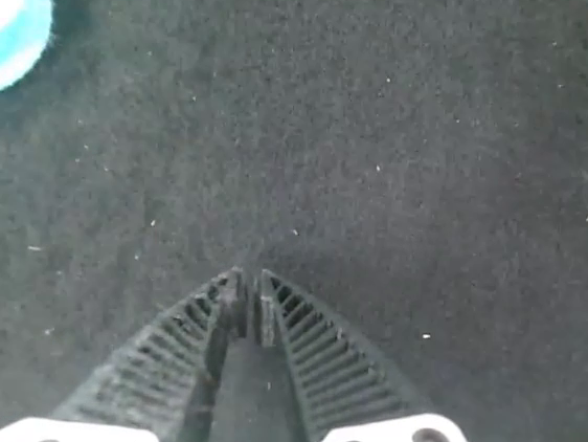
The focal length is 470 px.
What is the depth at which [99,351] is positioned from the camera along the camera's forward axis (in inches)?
6.04

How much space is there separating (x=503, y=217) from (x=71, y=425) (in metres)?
0.139

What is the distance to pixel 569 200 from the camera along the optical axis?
0.523ft

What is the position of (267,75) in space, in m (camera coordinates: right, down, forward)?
(-0.009, -0.049, 0.161)

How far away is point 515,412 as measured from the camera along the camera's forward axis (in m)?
0.155

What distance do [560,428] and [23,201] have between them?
192 mm

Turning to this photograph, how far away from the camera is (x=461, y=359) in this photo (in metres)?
0.155

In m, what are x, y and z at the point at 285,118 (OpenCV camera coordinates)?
(-0.003, -0.035, 0.160)

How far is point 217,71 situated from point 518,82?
0.335ft

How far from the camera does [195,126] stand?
6.27 inches

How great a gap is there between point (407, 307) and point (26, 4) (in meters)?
0.160

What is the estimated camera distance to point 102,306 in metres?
0.154

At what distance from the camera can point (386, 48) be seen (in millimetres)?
162

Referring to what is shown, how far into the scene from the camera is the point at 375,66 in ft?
0.531

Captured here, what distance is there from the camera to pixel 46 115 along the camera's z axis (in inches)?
6.22

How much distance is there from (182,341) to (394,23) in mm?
126

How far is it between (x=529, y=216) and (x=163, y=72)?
0.132m

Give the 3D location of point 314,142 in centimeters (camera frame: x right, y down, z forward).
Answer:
(0.7, -2.6, 16.0)
